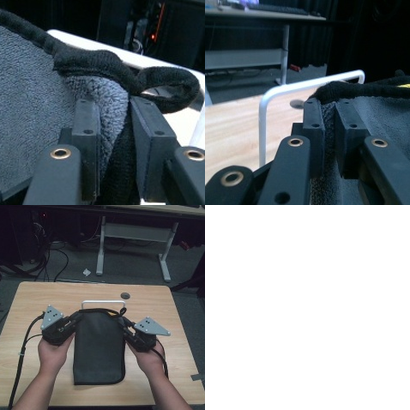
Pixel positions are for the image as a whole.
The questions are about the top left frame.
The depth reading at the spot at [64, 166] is 6.3 cm.
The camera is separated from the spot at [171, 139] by 7.4 cm.
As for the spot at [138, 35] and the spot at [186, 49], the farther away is the spot at [138, 35].
